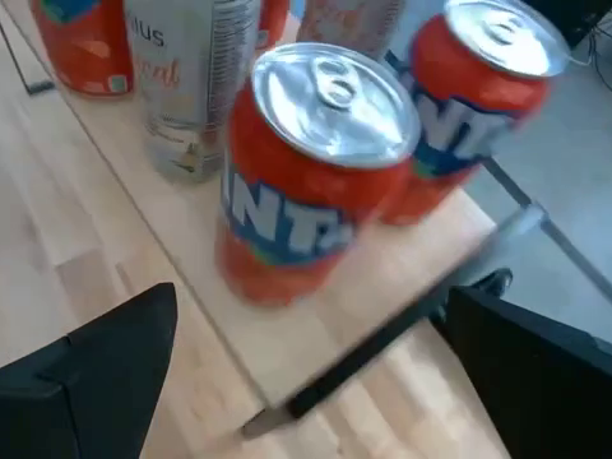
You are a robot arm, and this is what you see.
From the camera's viewpoint, should the silver can at [191, 36] be moved left or right to close the sideways gap to the red Fanta can at [80, 24]?

left

Is `depth(the red Fanta can at [80, 24]) - depth(the carried can at [324, 123])` positive or negative?

positive

Suppose you trimmed away the left half of the picture. Would most of the silver can at [191, 36] remain?

no

When the carried can at [324, 123] is pulled away from the red Fanta can at [80, 24], which side of the carried can at [324, 123] goes last, left or right?

left

A robot reported the red Fanta can at [80, 24] as the more distant object compared with the carried can at [324, 123]. Was that report accurate?

yes

If the image is revealed gradually from the bottom up, which of the carried can at [324, 123] or the silver can at [191, 36] appears first?

the carried can

